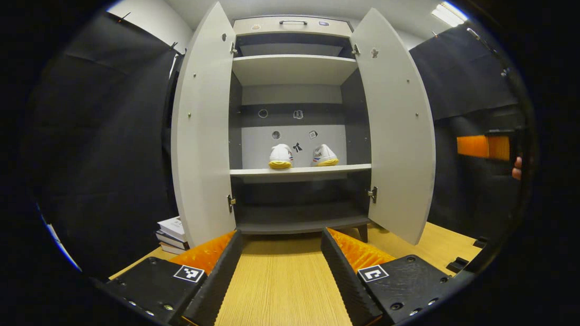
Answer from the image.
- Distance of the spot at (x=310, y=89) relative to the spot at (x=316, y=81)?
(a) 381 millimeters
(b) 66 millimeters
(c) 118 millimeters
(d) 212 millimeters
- (b) 66 millimeters
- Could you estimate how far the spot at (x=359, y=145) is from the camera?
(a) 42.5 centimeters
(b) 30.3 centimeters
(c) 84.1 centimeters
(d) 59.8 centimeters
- (d) 59.8 centimeters
